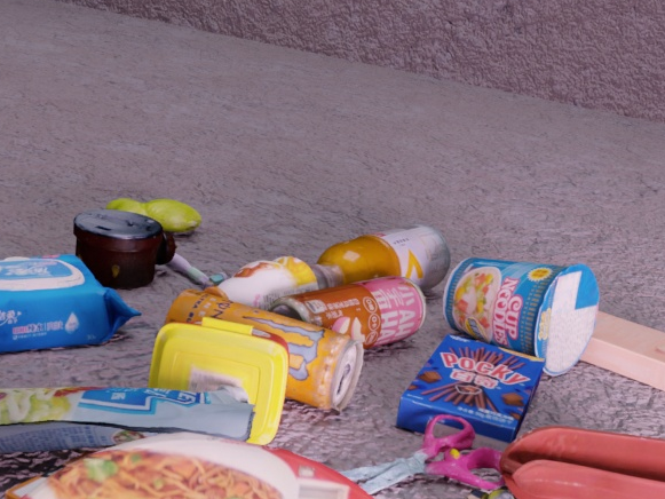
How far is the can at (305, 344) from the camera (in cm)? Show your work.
Edges: (165, 318), (358, 379)
Physical size ≈ 15.3 cm
Size in pixels = √((358 - 165)² + (379 - 318)²) = 202 px
Focal length ≈ 1050 px
Depth = focal length × physical size / size in pixels = 1050 × 15.3 / 202 = 79.5 cm
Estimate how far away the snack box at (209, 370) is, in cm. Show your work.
Edges: (155, 338), (284, 403)
Physical size ≈ 9.9 cm
Size in pixels = √((284 - 155)² + (403 - 338)²) = 144 px
Depth = focal length × physical size / size in pixels = 1050 × 9.9 / 144 = 72.2 cm
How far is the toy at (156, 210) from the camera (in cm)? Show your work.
Edges: (116, 198), (196, 228)
Physical size ≈ 9.3 cm
Size in pixels = √((196 - 116)² + (228 - 198)²) = 85 px
Depth = focal length × physical size / size in pixels = 1050 × 9.3 / 85 = 114.9 cm
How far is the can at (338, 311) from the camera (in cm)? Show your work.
Edges: (272, 311), (413, 283)
Physical size ≈ 12.1 cm
Size in pixels = √((413 - 272)² + (311 - 283)²) = 144 px
Depth = focal length × physical size / size in pixels = 1050 × 12.1 / 144 = 88.2 cm
